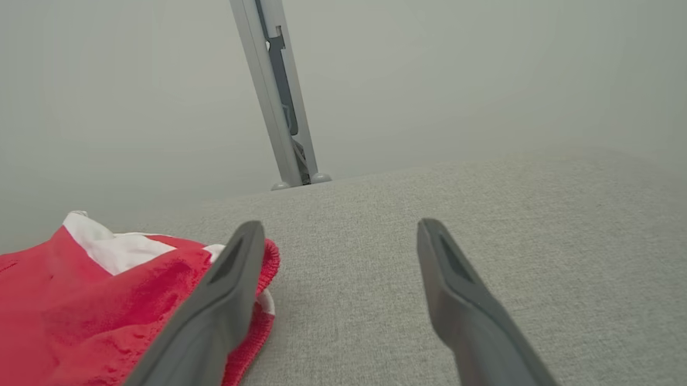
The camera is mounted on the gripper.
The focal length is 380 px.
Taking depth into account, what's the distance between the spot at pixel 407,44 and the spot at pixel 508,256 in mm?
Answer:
445 millimetres
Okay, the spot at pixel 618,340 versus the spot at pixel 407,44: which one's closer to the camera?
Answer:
the spot at pixel 618,340
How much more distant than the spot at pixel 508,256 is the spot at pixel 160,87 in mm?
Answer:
355 millimetres
